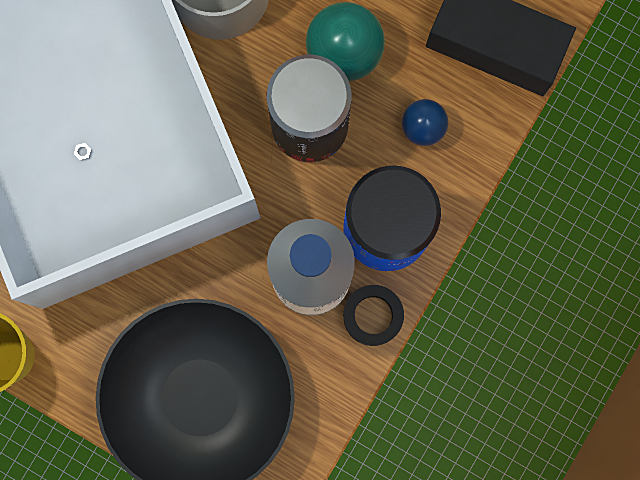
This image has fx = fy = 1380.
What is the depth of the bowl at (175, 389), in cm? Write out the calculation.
Actual span ≈ 15.9 cm
Opposite edges: (96, 389), (293, 389)
Span in pixels = 293 − 96 = 197 px
Depth = focal length × actual span / span in pixels = 1380 × 15.9 / 197 = 111.4 cm
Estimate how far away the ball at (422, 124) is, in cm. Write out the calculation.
Actual span ≈ 3.9 cm
Opposite edges: (408, 139), (441, 106)
Span in pixels = √((441 − 408)² + (139 − 106)²) = 47 px
Depth = focal length × actual span / span in pixels = 1380 × 3.9 / 47 = 114.5 cm
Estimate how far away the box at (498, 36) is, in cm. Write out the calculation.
Actual span ≈ 10.9 cm
Opposite edges: (439, 11), (561, 62)
Span in pixels = √((561 − 439)² + (62 − 11)²) = 132 px
Depth = focal length × actual span / span in pixels = 1380 × 10.9 / 132 = 114.0 cm
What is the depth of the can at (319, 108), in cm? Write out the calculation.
Actual span ≈ 6.3 cm
Opposite edges: (268, 108), (350, 108)
Span in pixels = 350 − 268 = 82 px
Depth = focal length × actual span / span in pixels = 1380 × 6.3 / 82 = 106.0 cm
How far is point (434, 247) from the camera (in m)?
1.180
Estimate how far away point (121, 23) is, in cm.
119.8
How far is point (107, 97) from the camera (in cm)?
119.1
